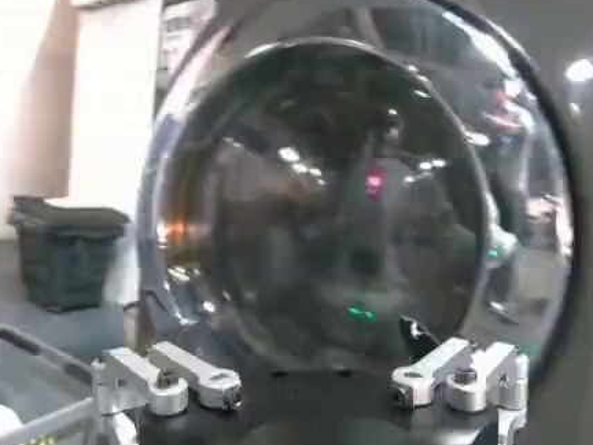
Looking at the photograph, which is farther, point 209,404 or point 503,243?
point 503,243

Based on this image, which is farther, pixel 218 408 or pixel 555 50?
pixel 555 50

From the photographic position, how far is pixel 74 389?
79.6 cm

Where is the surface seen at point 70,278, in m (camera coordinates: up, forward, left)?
(-0.230, 1.852, 0.939)

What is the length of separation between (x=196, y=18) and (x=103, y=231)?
1444mm

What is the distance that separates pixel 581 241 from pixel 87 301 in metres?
1.930

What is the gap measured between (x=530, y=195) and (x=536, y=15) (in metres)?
0.171

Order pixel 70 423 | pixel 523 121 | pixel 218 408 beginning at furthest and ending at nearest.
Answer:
1. pixel 70 423
2. pixel 523 121
3. pixel 218 408

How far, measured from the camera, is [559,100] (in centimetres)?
42.0

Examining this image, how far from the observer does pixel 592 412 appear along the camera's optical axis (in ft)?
1.441

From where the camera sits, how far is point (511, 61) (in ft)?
1.405

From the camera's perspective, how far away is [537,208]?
0.428m

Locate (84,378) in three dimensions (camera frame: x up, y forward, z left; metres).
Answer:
(-0.275, 0.788, 0.376)

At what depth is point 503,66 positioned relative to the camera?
42.8 centimetres

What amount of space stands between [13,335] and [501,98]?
0.975 meters

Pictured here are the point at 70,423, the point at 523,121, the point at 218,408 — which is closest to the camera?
the point at 218,408

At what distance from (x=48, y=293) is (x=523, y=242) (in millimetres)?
1912

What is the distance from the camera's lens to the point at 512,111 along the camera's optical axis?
0.428 meters

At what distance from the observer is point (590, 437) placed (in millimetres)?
440

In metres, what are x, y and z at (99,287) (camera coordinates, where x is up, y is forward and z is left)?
(-0.284, 1.953, 0.862)

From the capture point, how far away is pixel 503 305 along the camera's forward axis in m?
0.444

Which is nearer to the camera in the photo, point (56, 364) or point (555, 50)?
point (555, 50)

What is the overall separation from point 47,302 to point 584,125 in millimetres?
2011
